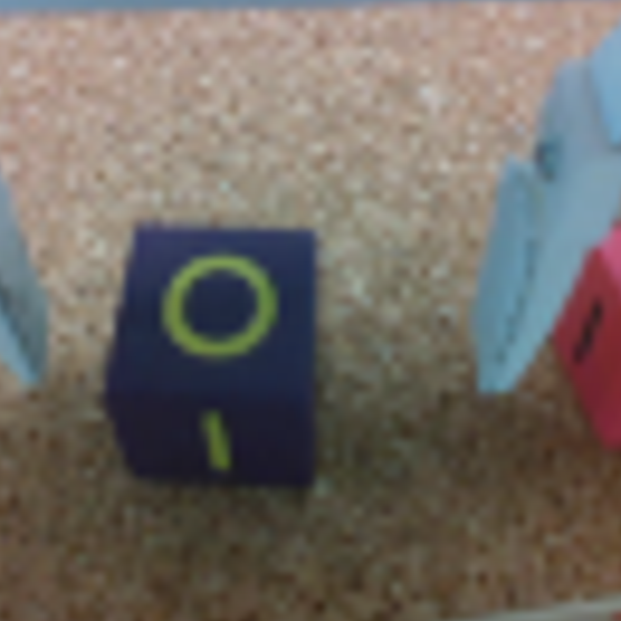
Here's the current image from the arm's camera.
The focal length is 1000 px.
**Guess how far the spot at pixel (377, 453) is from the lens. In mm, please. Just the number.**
194

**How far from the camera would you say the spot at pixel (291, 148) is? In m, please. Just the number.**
0.243

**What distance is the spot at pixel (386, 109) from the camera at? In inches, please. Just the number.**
9.8

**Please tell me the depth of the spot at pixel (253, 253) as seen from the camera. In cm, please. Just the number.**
17.9

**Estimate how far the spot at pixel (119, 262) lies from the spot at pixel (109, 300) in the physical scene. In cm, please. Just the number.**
1.0

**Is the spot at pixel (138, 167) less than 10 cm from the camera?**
no

